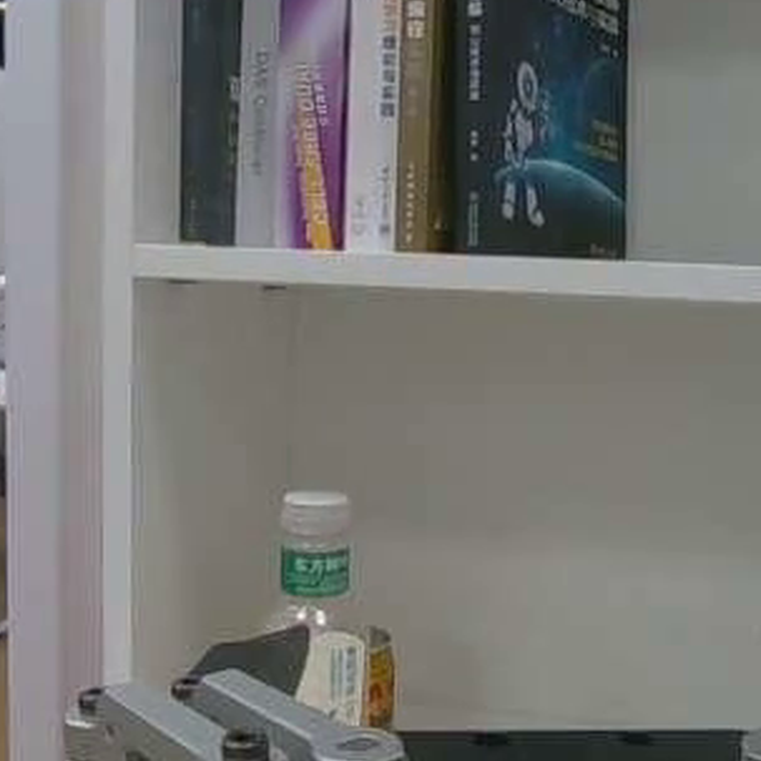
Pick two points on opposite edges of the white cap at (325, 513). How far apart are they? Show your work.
Real span ≈ 3.9 cm
Edge pixels: (282, 513), (350, 513)
Span in the image = 350 - 282 = 68 px
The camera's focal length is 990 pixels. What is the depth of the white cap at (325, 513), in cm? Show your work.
Distance = focal length · real span / span in the image = 990 · 3.9 / 68 = 56.8 cm
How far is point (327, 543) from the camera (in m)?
0.572
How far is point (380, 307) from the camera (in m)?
0.766
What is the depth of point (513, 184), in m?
0.576
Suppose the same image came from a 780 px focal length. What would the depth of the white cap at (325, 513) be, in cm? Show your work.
Distance = focal length · real span / span in the image = 780 · 3.9 / 68 = 44.7 cm
